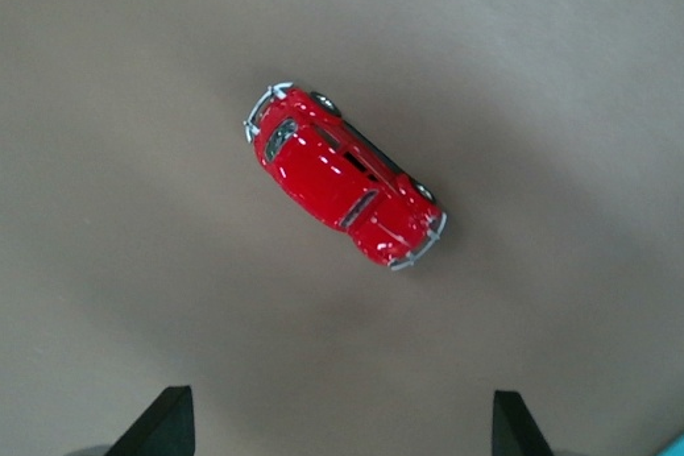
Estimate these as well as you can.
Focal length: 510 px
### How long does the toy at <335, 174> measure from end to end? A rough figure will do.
Approximately 12 cm.

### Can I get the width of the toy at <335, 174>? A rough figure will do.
Somewhere near 5 cm.

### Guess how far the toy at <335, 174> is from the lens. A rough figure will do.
I'd estimate 24 cm.

